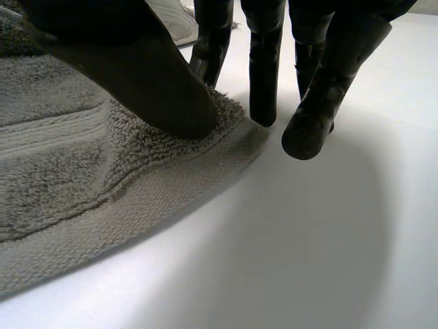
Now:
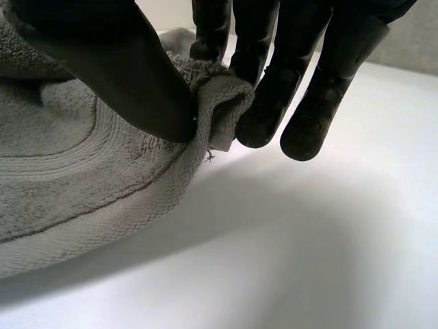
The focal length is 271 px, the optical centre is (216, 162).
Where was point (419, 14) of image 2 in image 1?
out of view
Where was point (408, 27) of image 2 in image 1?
out of view
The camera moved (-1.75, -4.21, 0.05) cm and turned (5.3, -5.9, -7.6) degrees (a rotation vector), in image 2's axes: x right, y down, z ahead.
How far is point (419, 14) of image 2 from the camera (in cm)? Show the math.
Match in image 1: out of view, so can't triangulate
Depth by eye ≈ 53.9 cm
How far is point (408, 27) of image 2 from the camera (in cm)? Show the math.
Match in image 1: out of view, so can't triangulate
Depth by eye ≈ 55.8 cm
